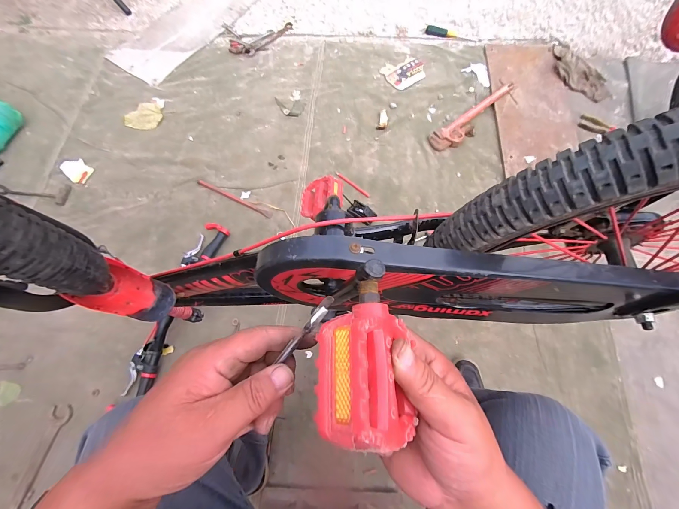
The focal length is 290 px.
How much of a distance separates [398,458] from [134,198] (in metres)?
1.075

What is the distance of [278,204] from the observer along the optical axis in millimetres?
945

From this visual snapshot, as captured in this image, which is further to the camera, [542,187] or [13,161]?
[13,161]

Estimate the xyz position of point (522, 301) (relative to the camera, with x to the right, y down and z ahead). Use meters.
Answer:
(0.230, 0.060, 0.363)

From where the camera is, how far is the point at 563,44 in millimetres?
1137

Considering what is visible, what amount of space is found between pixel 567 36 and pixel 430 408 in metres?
1.621

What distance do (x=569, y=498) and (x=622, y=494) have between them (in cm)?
67.7

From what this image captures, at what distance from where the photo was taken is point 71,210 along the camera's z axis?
0.907 metres

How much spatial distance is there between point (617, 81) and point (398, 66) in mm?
813

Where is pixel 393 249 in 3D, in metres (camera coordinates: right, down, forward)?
(0.049, -0.004, 0.259)

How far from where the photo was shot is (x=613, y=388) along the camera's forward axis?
2.415ft

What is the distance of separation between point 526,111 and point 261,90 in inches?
38.13

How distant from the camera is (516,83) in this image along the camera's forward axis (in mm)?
1072

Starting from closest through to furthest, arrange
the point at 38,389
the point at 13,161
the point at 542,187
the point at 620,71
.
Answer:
the point at 542,187 < the point at 38,389 < the point at 13,161 < the point at 620,71

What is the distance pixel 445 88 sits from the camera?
1.083 m

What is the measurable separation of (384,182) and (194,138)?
0.673 meters

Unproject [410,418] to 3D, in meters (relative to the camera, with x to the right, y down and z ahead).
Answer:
(0.045, 0.103, 0.181)

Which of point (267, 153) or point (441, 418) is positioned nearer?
point (441, 418)

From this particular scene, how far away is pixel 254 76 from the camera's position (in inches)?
43.07

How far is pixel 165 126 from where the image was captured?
1020 millimetres

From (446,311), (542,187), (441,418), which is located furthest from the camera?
(446,311)

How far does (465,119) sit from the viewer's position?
39.60 inches
